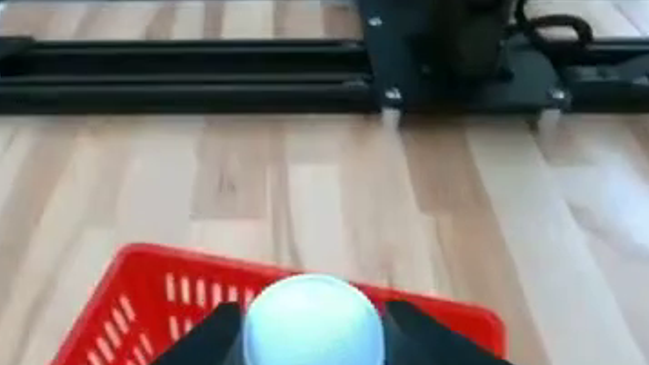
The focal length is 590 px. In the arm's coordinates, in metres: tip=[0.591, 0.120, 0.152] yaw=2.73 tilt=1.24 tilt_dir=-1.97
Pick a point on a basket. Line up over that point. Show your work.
Basket: at (166, 284)
Spot straight below the gripper: (320, 330)
Offset right in the image ≈ -0.056 m
Offset up in the image ≈ 0.104 m
Image right, in the arm's axes = (cos(yaw), sin(yaw)) = (cos(2.73), sin(2.73)) = (-0.916, 0.400)
Image up, in the arm's axes = (-sin(yaw), cos(yaw)) = (-0.400, -0.916)
Move = offset right · image right + offset up · image up = -0.056 · (-0.916, 0.400) + 0.104 · (-0.400, -0.916) = (0.010, -0.118) m
Target = tip + move = (0.591, 0.120) + (0.010, -0.118) = (0.601, 0.002) m
Distance to move = √(0.010² + (-0.118)²) = 0.118 m
Lined up before moving (within 0.02 m)? 0.118 ≥ 0.02, so no
